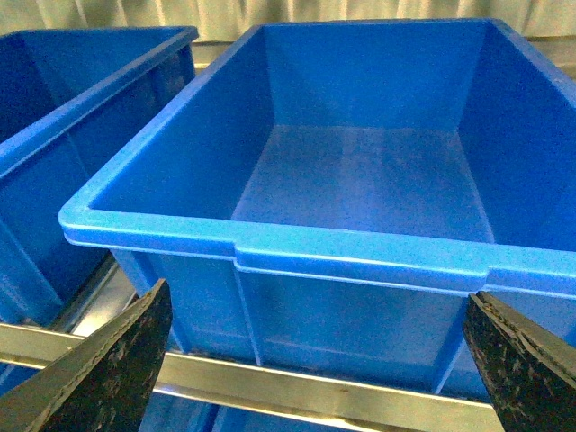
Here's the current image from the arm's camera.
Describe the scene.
A blue plastic bin with nothing visible inside sits in the middle of the view, with another blue bin beside it on the left. Pale metal rails run in front of and behind them, and two dark, textured gripper fingers show at the lower edges.
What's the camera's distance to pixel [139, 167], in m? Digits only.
0.248
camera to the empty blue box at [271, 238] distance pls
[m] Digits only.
0.172
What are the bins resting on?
A metal rack or shelf frame
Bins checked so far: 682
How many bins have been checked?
682 bins have been checked so far.
